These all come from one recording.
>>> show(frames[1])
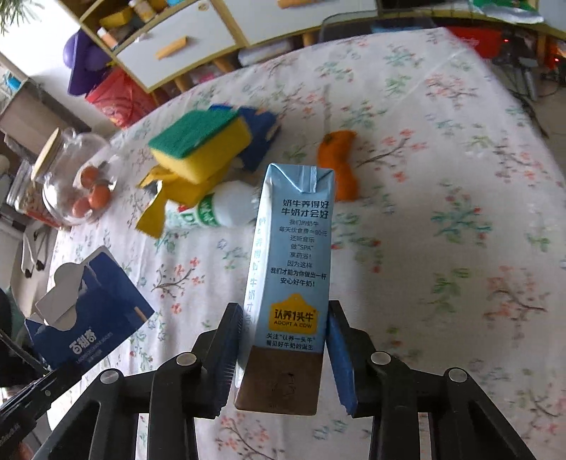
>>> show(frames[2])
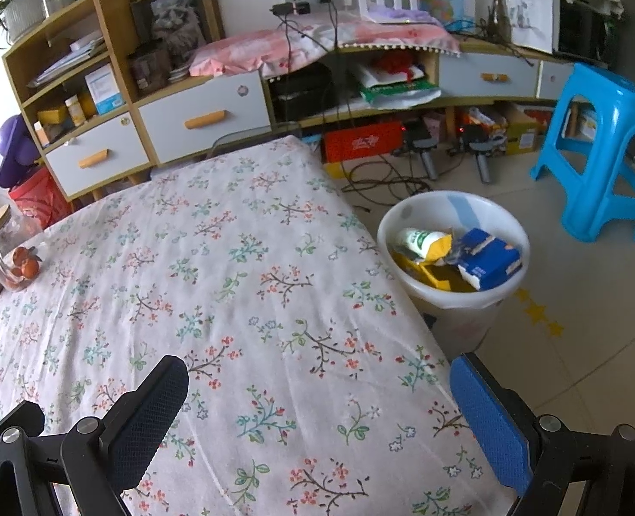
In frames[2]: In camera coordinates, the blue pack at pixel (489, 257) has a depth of 291 mm.
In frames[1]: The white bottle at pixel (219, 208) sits 183 mm from the camera.
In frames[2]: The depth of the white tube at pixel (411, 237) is 363 mm.
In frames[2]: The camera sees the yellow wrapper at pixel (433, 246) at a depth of 322 mm.
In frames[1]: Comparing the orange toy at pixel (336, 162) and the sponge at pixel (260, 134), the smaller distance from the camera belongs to the orange toy.
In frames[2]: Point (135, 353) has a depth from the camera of 278 mm.
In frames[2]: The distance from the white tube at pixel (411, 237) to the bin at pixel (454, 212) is 100 mm.
